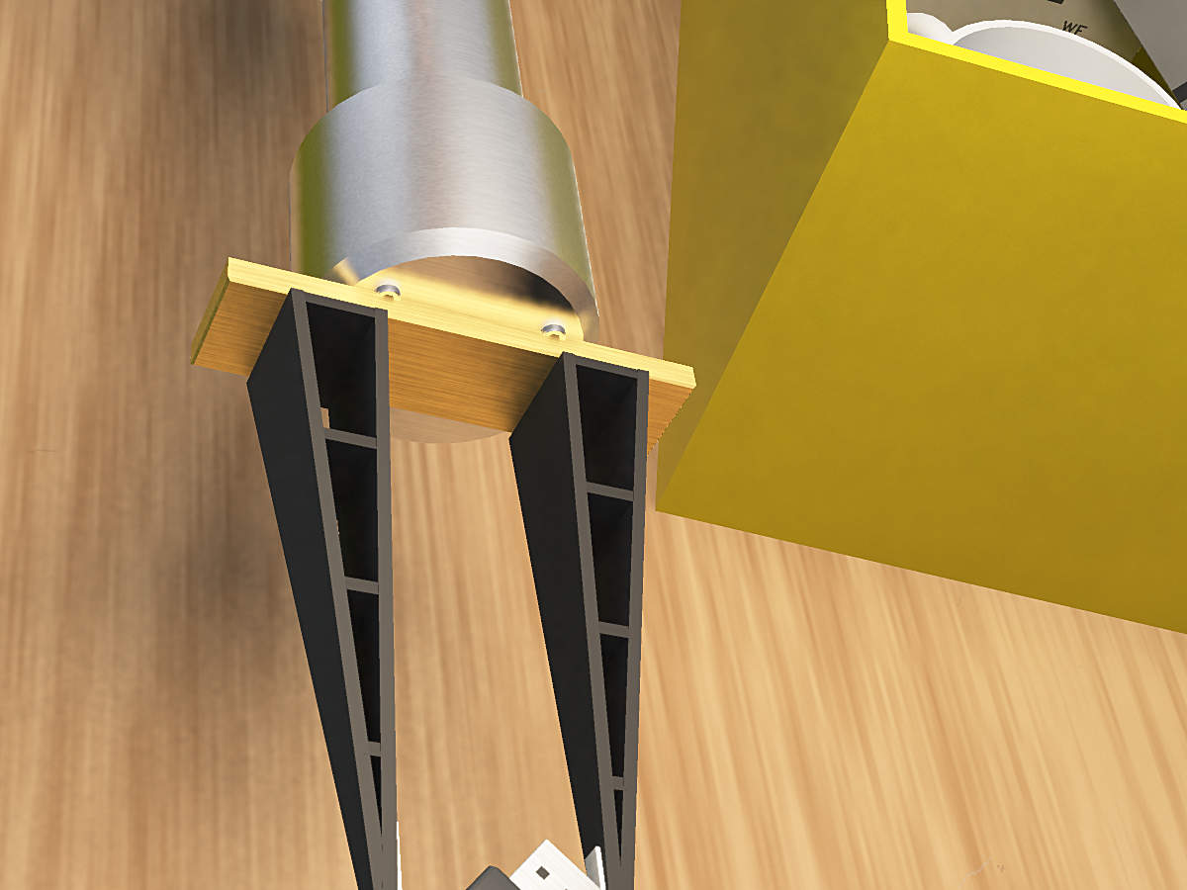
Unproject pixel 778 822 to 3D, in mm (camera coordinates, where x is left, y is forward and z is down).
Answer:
(-47, 492, 95)

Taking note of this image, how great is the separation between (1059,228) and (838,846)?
0.536 ft

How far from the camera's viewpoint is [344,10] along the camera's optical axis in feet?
1.39

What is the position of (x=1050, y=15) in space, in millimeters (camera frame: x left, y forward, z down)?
(-157, 671, -148)

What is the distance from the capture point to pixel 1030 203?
0.46 meters

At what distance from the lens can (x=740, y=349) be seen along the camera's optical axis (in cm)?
49.7

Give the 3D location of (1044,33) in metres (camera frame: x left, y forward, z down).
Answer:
(-0.132, 0.569, -0.120)

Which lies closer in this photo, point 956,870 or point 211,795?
point 211,795

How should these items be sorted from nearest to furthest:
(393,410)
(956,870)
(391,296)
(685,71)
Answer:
(391,296) → (393,410) → (956,870) → (685,71)

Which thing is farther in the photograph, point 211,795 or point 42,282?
point 42,282

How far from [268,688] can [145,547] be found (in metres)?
0.05

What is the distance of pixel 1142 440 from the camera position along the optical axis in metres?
0.51

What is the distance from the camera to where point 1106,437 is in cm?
51.3

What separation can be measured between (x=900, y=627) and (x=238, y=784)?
0.19 metres

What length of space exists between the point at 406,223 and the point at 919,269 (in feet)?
0.53

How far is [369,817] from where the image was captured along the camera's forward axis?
11.70 inches

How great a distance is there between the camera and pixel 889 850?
49.6 centimetres

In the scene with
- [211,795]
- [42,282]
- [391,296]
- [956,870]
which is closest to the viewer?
[391,296]

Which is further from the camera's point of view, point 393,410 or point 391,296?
point 393,410

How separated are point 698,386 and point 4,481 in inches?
7.20

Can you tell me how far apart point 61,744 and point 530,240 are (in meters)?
0.18

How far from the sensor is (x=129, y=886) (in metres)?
0.43

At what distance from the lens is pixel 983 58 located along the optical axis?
0.43 metres
